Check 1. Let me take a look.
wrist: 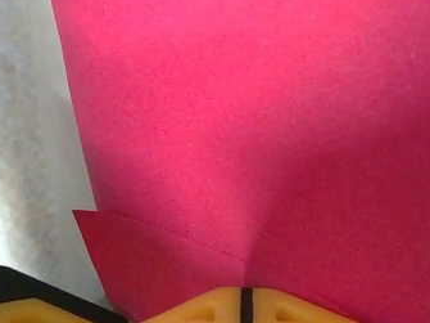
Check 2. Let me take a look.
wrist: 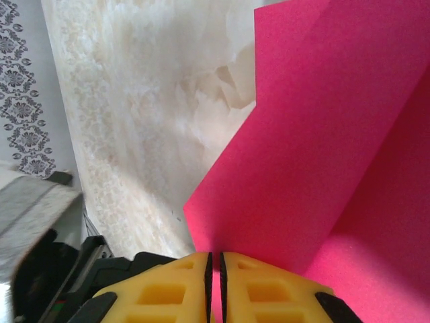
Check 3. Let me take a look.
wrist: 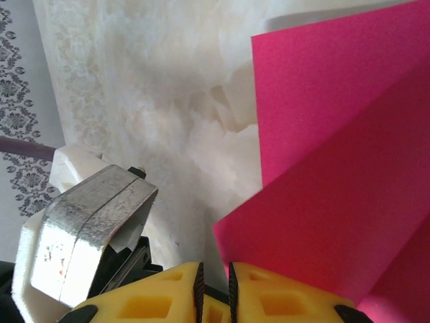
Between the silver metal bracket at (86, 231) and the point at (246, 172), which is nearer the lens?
The silver metal bracket at (86, 231)

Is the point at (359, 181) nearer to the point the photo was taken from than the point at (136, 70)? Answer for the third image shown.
Yes

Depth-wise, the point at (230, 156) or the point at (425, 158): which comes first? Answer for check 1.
The point at (425, 158)

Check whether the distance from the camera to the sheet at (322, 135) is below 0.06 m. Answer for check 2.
No

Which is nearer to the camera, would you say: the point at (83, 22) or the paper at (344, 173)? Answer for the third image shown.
The paper at (344, 173)

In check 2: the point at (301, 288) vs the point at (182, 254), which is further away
The point at (182, 254)

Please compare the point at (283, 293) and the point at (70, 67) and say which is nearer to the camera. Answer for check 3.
The point at (283, 293)

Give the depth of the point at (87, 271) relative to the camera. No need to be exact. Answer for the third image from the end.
Approximately 0.15 m

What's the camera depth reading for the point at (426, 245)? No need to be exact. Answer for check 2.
Approximately 0.08 m

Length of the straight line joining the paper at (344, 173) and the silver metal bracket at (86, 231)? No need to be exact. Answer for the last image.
Approximately 0.08 m

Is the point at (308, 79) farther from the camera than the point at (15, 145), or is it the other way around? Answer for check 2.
The point at (15, 145)

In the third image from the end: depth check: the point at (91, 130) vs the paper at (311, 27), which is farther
The point at (91, 130)

